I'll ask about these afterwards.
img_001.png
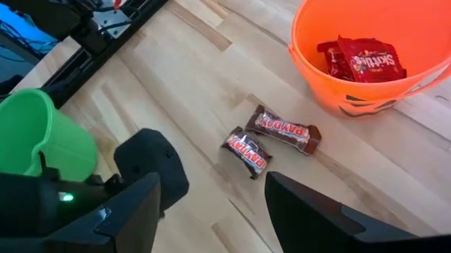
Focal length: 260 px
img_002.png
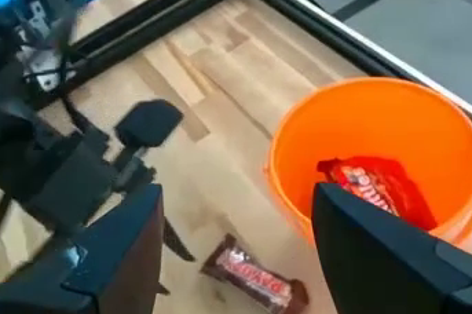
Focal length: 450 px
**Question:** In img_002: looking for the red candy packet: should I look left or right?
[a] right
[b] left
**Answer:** a

